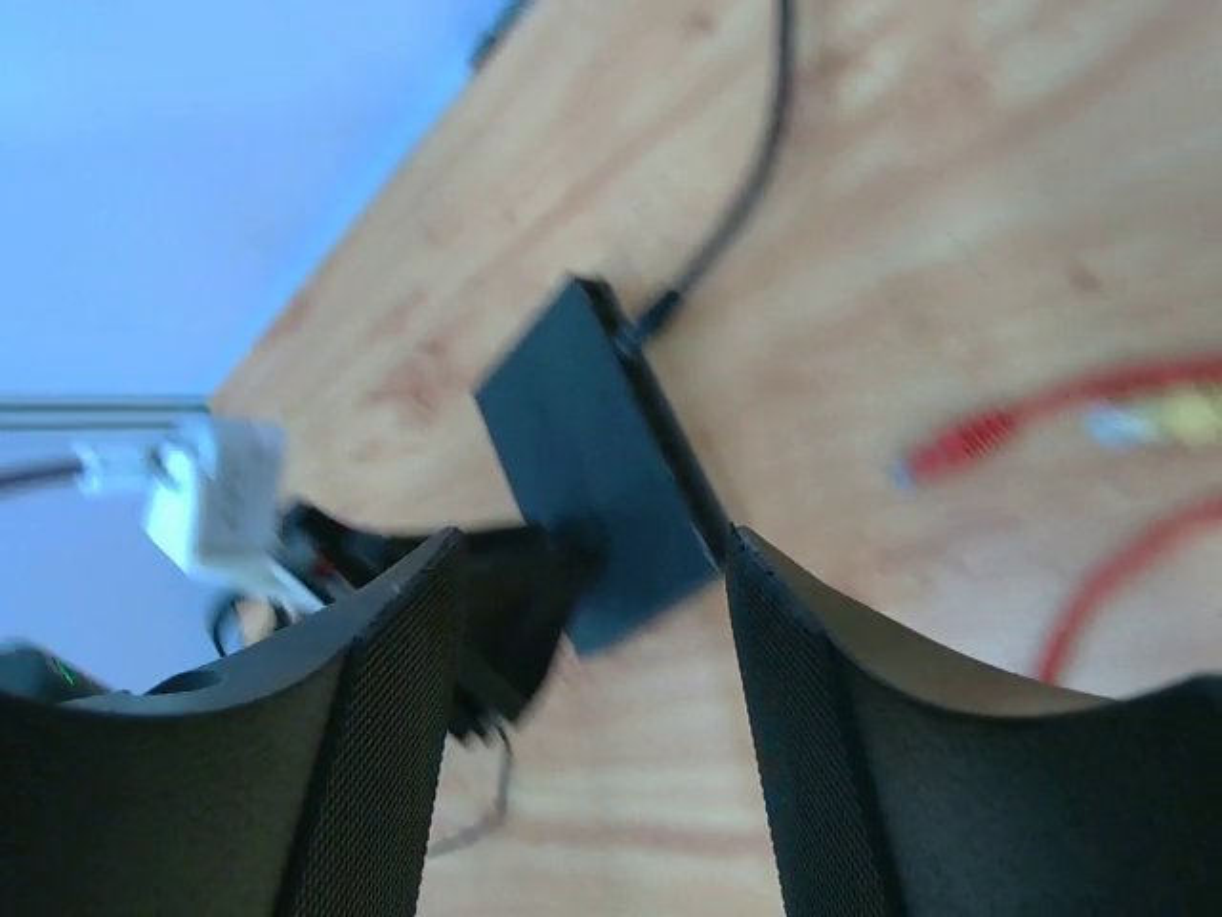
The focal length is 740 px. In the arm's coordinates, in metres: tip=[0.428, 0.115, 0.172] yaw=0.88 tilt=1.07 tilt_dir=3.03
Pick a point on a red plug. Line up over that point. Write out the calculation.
Red plug: at (961, 444)
Where the gripper would land: (920, 498)
Gap right in the picture ≈ 0.014 m
Gap up in the picture ≈ 0.019 m
Picture right, in the arm's axes = (cos(yaw), sin(yaw)) = (cos(0.88), sin(0.88)) = (0.637, 0.771)
Picture up, in the arm's axes = (-sin(yaw), cos(yaw)) = (-0.771, 0.637)
Move = gap right * picture right + gap up * picture up = 0.014 * (0.637, 0.771) + 0.019 * (-0.771, 0.637) = (-0.006, 0.023) m
Target = tip + move = (0.428, 0.115) + (-0.006, 0.023) = (0.422, 0.138) m
Distance to move = sqrt((-0.006)^2 + 0.023^2) = 0.024 m
Lined up to begin with (within 0.02 m)? 0.024 >= 0.02, so no
